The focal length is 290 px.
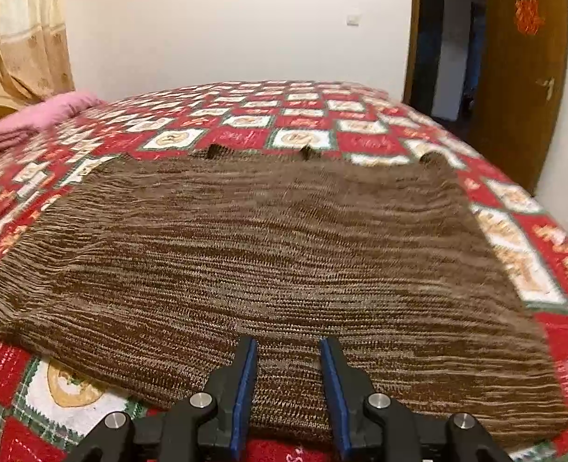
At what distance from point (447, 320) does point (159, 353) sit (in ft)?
0.448

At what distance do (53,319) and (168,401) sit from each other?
0.091 m

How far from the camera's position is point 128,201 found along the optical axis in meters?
0.225

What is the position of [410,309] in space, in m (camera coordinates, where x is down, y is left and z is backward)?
(0.036, -0.061, -0.124)

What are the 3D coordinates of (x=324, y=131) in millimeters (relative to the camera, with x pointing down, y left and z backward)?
(-153, -61, -420)

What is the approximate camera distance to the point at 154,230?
177 mm

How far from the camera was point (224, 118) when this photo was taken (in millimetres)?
493

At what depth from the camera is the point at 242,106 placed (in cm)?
60.8

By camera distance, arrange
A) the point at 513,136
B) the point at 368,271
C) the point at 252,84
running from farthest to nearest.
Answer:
the point at 513,136, the point at 252,84, the point at 368,271

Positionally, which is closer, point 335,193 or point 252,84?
point 335,193

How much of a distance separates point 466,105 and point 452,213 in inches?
168.67

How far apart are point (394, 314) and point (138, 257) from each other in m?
0.146

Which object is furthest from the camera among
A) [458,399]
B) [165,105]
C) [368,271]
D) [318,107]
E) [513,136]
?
[513,136]

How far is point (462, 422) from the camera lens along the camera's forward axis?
5.5 cm

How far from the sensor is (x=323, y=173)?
248mm

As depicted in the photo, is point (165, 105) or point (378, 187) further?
point (165, 105)

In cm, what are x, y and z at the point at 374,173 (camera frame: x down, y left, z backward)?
(-5.5, -8.4, -25.8)

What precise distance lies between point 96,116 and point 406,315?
1.104 metres

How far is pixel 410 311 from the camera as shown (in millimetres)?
124

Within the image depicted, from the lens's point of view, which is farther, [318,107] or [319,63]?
[319,63]

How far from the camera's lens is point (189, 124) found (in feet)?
1.524

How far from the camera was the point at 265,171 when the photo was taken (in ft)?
0.852

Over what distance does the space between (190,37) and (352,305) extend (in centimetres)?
218.7
